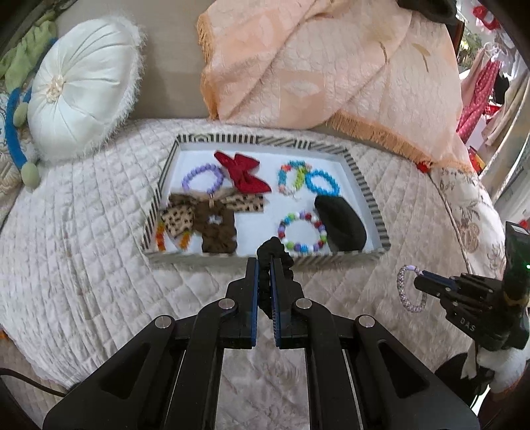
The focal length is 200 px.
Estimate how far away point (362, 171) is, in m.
0.39
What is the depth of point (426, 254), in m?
0.29
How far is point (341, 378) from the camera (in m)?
0.04
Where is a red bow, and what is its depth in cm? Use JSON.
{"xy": [238, 167], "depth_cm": 28.4}
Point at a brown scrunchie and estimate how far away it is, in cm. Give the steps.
Position in the image: (218, 236)
Endpoints: (193, 227), (235, 227)
Span in pixels = 235 − 193 = 42 px
Physical span ≈ 5.3 cm
Distance from the camera = focal length × physical span / span in pixels = 200 × 5.3 / 42 = 25.2 cm
